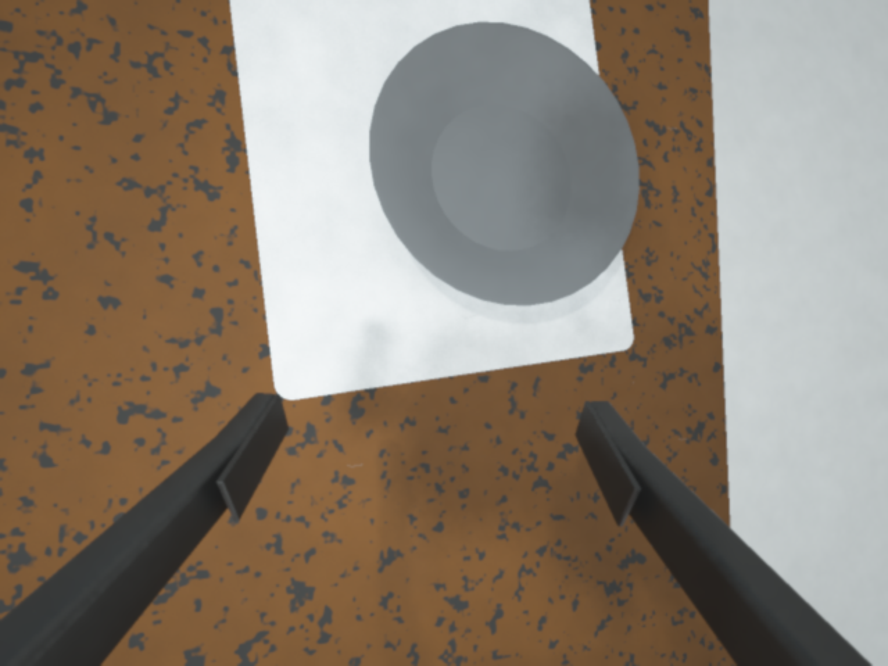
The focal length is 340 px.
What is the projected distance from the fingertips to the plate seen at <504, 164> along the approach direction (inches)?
Along the gripper's pointing direction, the plate seen at <504, 164> lies ahead of the fingertips by 5.4 in.
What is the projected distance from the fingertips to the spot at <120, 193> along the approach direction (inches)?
Along the gripper's pointing direction, the spot at <120, 193> lies ahead of the fingertips by 3.6 in.
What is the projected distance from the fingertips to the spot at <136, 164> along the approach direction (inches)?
Along the gripper's pointing direction, the spot at <136, 164> lies ahead of the fingertips by 3.9 in.
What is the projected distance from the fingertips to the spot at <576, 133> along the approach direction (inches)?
Along the gripper's pointing direction, the spot at <576, 133> lies ahead of the fingertips by 5.9 in.
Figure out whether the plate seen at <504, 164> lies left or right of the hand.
The plate seen at <504, 164> lies to the gripper's right.
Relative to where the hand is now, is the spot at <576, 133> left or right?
Relative to my fingers, the spot at <576, 133> is on my right.
